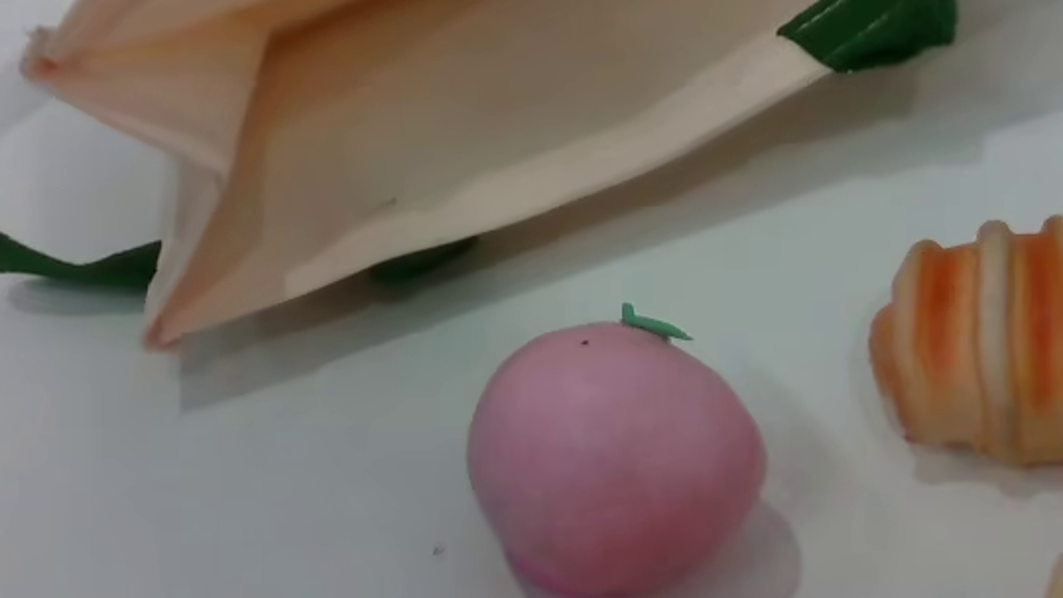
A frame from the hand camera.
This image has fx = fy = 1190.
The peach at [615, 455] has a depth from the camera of 25 centimeters.
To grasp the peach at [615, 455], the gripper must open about 6 centimeters.
